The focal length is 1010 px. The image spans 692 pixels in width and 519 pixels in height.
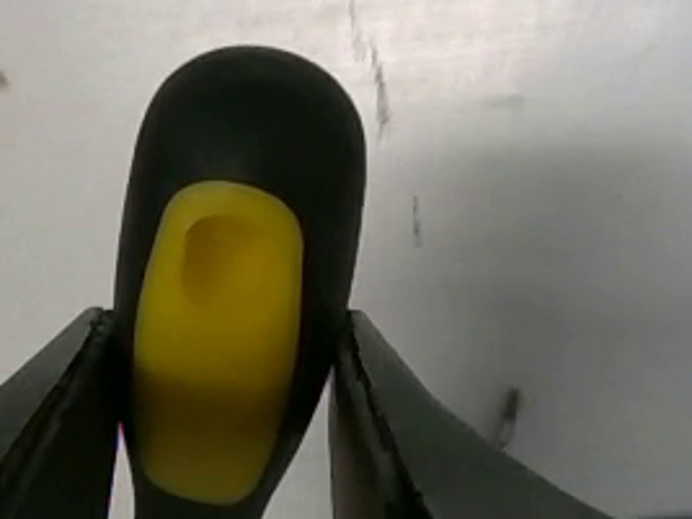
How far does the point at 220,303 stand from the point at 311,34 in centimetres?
15.6

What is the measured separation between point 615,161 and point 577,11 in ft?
0.125

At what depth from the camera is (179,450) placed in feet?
0.434

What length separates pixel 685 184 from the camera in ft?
0.831

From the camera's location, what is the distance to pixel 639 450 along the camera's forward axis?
26.6 cm

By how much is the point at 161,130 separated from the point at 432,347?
15.9 centimetres

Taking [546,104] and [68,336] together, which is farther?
[546,104]

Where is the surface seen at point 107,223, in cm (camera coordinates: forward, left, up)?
(28.4, 6.8, 1.0)

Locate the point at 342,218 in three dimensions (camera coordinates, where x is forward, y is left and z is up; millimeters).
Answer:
(129, 1, 5)

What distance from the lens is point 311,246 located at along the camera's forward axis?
0.125 m

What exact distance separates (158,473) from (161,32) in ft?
0.547

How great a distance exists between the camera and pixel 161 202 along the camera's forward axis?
0.124m

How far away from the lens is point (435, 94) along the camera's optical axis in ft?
0.857

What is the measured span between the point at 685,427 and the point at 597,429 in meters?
0.021

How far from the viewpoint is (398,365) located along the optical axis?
0.408 feet

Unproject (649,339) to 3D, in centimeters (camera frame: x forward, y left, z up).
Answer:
(26.1, -7.6, -2.0)

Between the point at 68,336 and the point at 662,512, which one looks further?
the point at 662,512

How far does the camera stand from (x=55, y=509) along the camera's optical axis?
0.101 metres

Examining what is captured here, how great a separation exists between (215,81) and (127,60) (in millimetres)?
162

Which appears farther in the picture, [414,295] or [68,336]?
[414,295]

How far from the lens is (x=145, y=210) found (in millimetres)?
126
